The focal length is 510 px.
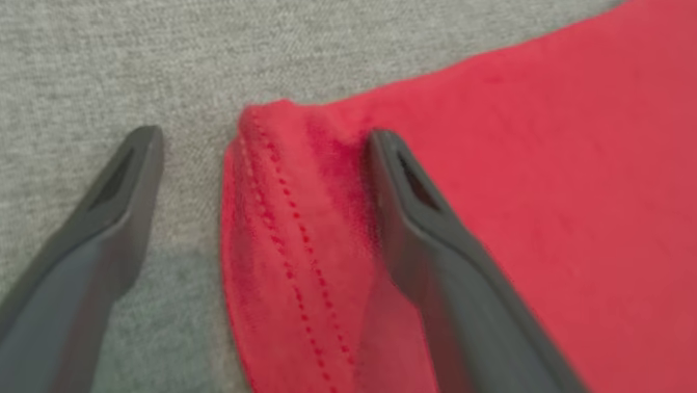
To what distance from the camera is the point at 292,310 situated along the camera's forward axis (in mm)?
96

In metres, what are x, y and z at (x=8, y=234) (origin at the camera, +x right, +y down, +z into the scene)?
(-0.057, 0.007, 0.079)

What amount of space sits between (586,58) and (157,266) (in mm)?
125

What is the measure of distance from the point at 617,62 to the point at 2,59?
15.6cm

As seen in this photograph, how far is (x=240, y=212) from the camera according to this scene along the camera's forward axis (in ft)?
0.314

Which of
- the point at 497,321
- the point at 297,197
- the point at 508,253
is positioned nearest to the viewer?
the point at 497,321

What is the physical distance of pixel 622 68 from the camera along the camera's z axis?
0.153m

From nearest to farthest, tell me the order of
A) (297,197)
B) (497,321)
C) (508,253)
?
(497,321)
(297,197)
(508,253)

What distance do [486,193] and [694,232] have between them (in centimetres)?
6.4

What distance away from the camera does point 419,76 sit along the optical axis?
12.3 cm

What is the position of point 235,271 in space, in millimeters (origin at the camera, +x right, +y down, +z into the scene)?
(-21, 14, 94)

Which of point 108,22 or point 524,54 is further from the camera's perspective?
point 524,54

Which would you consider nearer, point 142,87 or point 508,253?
point 142,87

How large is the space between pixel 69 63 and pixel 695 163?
16.3 cm

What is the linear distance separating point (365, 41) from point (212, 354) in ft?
0.246

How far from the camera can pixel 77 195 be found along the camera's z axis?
0.277ft

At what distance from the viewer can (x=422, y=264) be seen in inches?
3.32

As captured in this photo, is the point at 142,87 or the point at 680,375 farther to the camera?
the point at 680,375

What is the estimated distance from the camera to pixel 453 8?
0.132m

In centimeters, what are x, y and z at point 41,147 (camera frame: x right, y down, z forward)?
(-5.5, -0.8, 8.3)

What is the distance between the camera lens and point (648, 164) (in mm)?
148

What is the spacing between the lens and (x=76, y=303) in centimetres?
6.5
